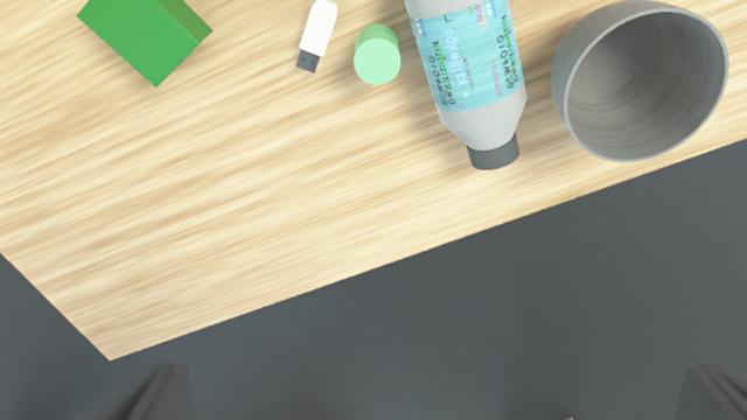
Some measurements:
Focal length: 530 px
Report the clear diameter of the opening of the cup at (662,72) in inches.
3 inches
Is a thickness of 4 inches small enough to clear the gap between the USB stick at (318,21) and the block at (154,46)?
no
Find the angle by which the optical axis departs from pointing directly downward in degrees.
32 deg
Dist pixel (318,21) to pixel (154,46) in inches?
4 inches
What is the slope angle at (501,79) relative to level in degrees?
26 deg
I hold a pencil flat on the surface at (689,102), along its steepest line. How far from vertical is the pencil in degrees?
5 deg
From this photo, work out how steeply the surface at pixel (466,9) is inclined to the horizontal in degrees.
4 deg
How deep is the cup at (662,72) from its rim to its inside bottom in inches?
2 inches
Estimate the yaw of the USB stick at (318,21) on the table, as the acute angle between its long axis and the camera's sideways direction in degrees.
69 deg
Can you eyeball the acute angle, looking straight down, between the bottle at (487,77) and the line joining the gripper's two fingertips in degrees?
71 deg
